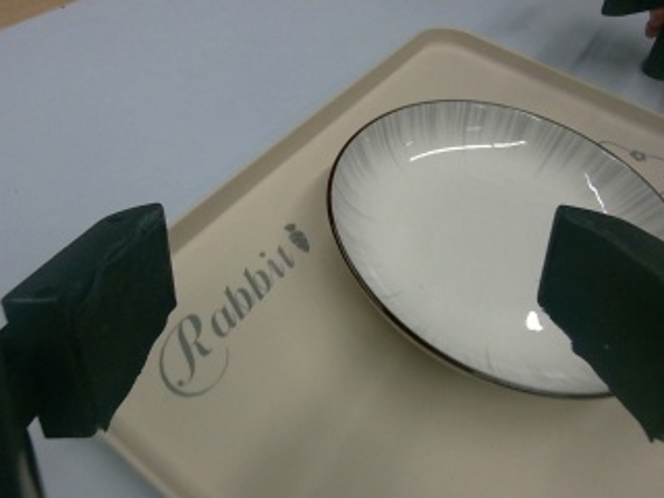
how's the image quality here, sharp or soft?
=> A bit soft and grainy
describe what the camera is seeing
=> A shallow white dish with a dark rim sits on a beige tray printed with the word "Rabbit". The tray rests on a pale bluish-grey surface. Two dark gripper fingers come in from the left and right.
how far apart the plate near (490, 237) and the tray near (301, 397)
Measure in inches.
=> 5.6 inches
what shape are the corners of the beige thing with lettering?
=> Rounded
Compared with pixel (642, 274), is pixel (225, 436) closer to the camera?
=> No
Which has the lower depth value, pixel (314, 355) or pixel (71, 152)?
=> Pixel (314, 355)
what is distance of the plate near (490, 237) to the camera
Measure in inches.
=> 10.1 inches
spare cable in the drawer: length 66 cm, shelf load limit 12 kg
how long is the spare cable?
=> 66 cm
